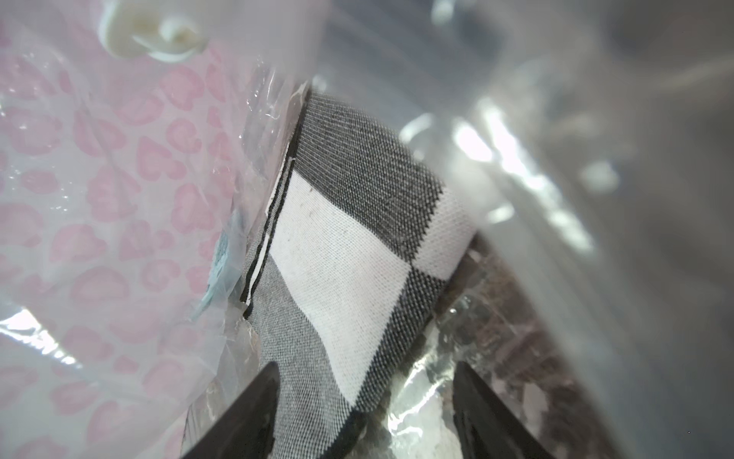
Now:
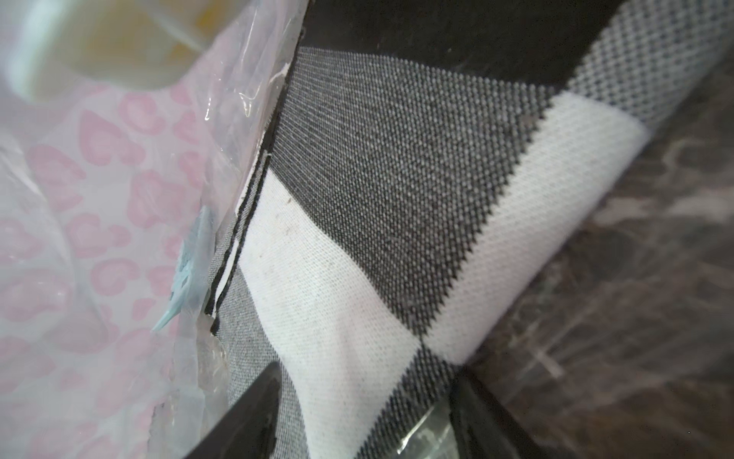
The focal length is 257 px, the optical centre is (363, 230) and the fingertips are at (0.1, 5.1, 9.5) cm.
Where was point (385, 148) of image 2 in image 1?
[382, 136]
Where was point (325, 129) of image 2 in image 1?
[337, 130]
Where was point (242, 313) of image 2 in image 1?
[273, 291]
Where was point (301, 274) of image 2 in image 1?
[322, 244]
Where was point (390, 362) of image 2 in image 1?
[391, 286]
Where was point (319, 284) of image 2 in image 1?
[336, 250]
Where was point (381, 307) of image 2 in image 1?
[385, 250]
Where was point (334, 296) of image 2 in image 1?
[348, 256]
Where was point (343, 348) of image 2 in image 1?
[358, 290]
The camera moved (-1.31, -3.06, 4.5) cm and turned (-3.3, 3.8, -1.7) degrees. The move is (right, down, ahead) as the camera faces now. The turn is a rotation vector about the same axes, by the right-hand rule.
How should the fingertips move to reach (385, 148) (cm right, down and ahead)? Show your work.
Match in image 1: (382, 136)
Lens distortion: small, but non-square pixels can throw off triangulation
Estimated depth: about 11.3 cm
Right of the camera: about 0.9 cm
Down from the camera: about -3.4 cm
From the fingertips = (right, down, depth) - fingertips = (0.9, -3.4, 11.3) - (0.1, 5.1, 9.5) = (0.8, -8.5, 1.8) cm
Would closing now pinch that exact spot? no
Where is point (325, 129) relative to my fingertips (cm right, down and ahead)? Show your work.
Match in image 1: (337, 130)
Lens distortion: small, but non-square pixels can throw off triangulation
Estimated depth: about 14.9 cm
Right of the camera: about -2.2 cm
Down from the camera: about -5.5 cm
From the fingertips = (right, down, depth) - fingertips = (-2.2, -5.5, 14.9) - (0.1, 5.1, 9.5) = (-2.3, -10.6, 5.4) cm
Would closing now pinch that exact spot? no
